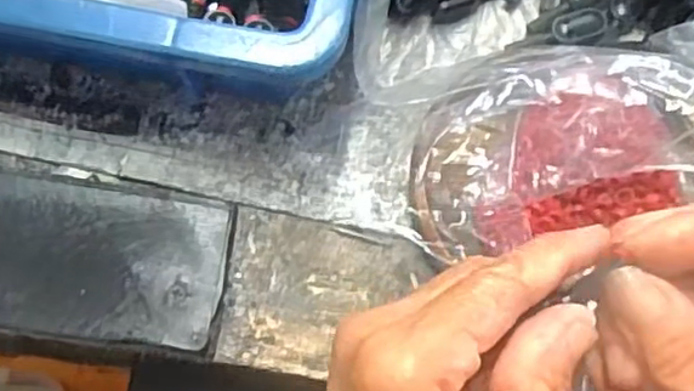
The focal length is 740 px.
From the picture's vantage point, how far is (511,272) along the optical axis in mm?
206

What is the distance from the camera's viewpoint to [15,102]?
0.31 meters

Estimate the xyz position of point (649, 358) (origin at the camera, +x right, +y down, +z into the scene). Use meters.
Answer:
(0.081, 0.043, 0.210)

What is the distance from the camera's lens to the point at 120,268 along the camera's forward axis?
280 millimetres

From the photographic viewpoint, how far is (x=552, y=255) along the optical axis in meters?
0.21

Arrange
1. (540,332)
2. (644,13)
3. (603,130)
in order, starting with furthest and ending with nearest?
1. (644,13)
2. (603,130)
3. (540,332)

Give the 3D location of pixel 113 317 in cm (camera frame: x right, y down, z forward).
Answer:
(-8.7, 4.4, 27.7)

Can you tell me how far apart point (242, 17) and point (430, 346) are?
16.4 centimetres

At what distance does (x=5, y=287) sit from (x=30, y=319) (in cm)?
1.6

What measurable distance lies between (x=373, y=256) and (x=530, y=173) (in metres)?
0.07

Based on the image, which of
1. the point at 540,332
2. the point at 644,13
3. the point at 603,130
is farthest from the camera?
the point at 644,13

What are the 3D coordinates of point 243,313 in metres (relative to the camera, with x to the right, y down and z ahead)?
(-0.041, 0.045, 0.290)

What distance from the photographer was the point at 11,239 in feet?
0.91

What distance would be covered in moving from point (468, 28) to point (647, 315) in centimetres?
15.8

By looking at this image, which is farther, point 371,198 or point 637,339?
point 371,198

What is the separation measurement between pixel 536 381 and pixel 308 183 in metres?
0.13

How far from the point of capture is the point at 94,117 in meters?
0.31

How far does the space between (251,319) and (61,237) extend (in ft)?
0.26

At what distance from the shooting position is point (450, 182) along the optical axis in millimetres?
284

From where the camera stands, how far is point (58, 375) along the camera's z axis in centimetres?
63.8

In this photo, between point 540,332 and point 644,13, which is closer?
point 540,332

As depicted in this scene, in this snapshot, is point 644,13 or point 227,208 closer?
point 227,208

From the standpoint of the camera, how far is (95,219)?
0.928ft
